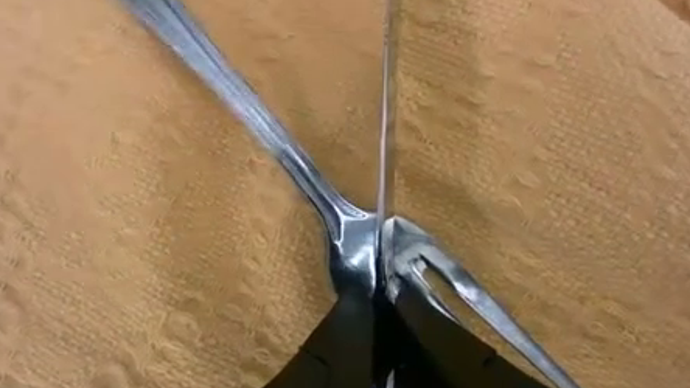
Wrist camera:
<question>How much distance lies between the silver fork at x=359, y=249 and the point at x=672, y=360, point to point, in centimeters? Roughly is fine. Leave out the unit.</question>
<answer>8</answer>
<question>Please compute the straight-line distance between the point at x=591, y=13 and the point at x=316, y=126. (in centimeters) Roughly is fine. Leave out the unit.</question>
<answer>7</answer>
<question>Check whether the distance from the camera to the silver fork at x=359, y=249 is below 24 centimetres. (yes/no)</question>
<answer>yes</answer>
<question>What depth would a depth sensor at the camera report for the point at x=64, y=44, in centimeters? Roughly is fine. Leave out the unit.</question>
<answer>11</answer>
